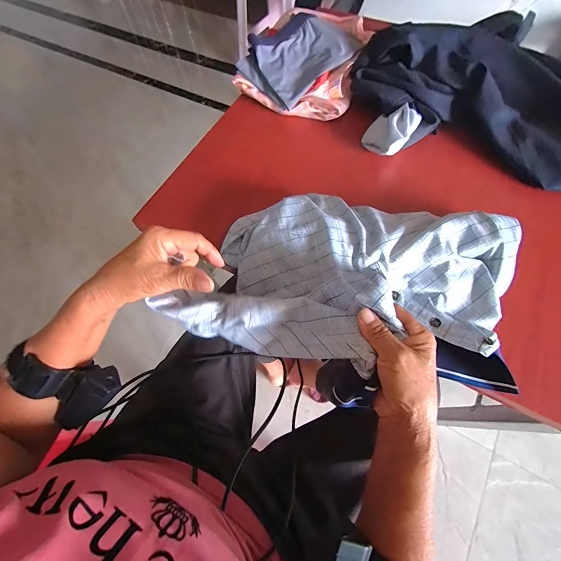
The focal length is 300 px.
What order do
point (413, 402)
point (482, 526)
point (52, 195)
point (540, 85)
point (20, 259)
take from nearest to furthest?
point (413, 402), point (540, 85), point (482, 526), point (20, 259), point (52, 195)

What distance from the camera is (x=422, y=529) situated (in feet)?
0.783

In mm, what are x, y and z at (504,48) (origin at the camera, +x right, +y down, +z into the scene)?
(356, -370, 478)

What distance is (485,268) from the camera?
38.7cm

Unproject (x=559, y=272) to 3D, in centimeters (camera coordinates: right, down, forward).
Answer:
(38.9, -1.1, 42.0)

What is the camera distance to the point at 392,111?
50.4 cm

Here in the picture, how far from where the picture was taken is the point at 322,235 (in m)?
0.381

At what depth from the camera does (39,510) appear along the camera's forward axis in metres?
0.213

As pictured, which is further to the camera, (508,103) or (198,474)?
(508,103)

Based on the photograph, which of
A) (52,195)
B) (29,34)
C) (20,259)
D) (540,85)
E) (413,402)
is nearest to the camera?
(413,402)

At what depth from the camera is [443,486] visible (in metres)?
0.756

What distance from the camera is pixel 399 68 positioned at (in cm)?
52.1

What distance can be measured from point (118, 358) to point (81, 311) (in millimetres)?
712

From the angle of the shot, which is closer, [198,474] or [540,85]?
[198,474]

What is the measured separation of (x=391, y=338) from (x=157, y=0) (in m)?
2.579

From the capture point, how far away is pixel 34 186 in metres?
1.304

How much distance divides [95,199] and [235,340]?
124.2 centimetres

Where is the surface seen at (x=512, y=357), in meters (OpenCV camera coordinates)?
(0.295, 0.098, 0.382)

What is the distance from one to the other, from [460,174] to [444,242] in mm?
203

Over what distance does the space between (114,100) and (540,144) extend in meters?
1.883

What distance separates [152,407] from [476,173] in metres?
0.618

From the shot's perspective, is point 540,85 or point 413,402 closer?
point 413,402

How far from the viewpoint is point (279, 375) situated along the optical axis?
33.02 inches
